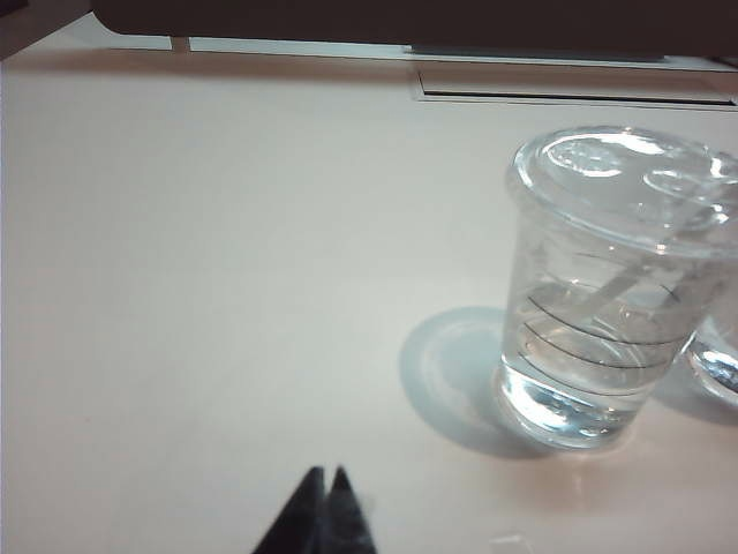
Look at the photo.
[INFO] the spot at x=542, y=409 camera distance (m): 0.23
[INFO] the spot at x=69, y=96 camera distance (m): 0.56
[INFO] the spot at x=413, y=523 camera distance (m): 0.21
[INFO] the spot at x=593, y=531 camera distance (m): 0.22
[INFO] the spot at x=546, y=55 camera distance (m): 0.73
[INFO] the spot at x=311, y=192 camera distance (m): 0.43
